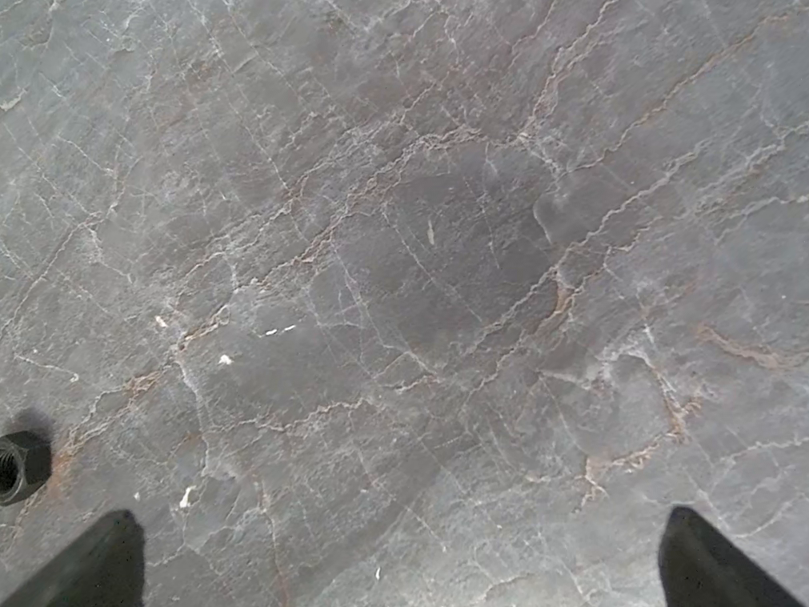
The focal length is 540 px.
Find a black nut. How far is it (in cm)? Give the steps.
Pixel: (17, 457)
Opposite edges: (5, 436), (25, 497)
Size in the image = sqrt((25 - 5)^2 + (497 - 436)^2) = 64 px
True size ≈ 2.2 cm
Depth = focal length * true size / size in the image = 540 * 2.2 / 64 = 18.6 cm
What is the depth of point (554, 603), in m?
0.165
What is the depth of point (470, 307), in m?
0.181
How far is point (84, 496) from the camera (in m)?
0.200
